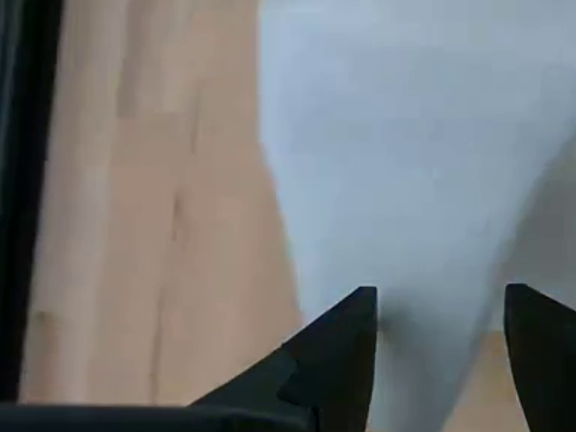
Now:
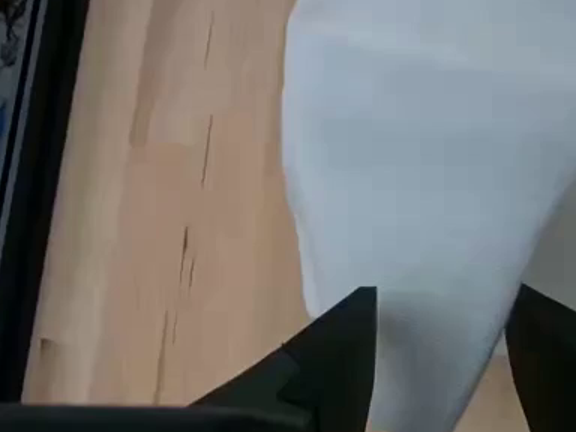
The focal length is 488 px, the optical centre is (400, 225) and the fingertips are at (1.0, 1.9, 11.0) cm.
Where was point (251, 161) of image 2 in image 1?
[239, 126]
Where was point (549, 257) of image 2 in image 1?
[536, 229]
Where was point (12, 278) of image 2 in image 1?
[4, 255]
